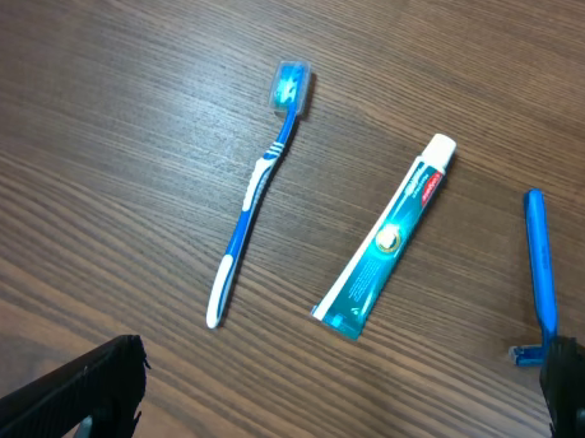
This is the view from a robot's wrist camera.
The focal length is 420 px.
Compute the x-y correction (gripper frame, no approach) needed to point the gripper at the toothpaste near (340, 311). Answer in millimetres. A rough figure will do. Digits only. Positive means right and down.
-3, 105
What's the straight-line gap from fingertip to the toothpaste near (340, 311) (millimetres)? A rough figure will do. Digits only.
177
